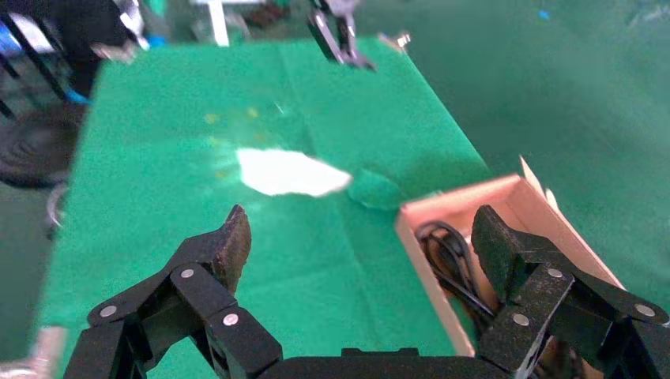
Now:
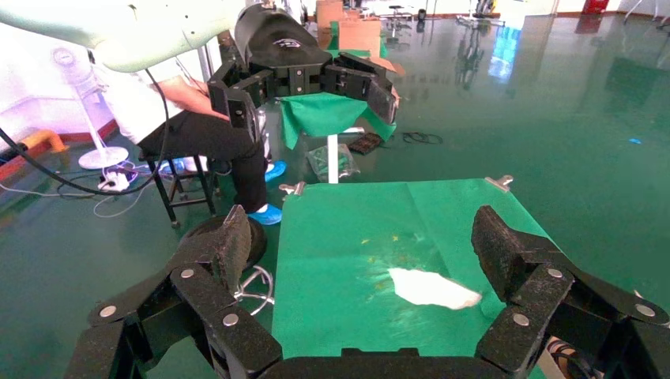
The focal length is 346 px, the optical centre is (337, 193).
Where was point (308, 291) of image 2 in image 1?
[118, 189]
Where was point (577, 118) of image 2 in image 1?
out of view
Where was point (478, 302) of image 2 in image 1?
[347, 185]
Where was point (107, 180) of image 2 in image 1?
out of view
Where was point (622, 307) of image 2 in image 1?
on the gripper
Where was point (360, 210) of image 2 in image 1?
[210, 78]
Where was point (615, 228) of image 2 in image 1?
[513, 103]
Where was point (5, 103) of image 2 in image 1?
out of view
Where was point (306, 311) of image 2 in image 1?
[111, 216]
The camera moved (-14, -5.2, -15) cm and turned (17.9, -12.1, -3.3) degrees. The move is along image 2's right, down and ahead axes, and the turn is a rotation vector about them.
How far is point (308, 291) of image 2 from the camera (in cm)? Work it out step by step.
Same point in image 1: (118, 189)
Lens distortion: small
Without the rotation = (118, 189) rotated by (-17.9, 12.1, 3.3) degrees = (201, 285)
Parallax in x = 201 - 308 = -107 px
Pixels from centre = 201 - 337 = -136 px
Depth = (focal length * move right - pixels from centre * move ahead) / parallax = (346 * (-14) - (-136) * (-15)) / (-107) = (-4844 - 2040) / (-107) = -6884 / (-107) = 64.3 cm
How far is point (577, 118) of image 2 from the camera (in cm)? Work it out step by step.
Same point in image 1: out of view, so can't triangulate
Depth by eye ~ 300.9 cm
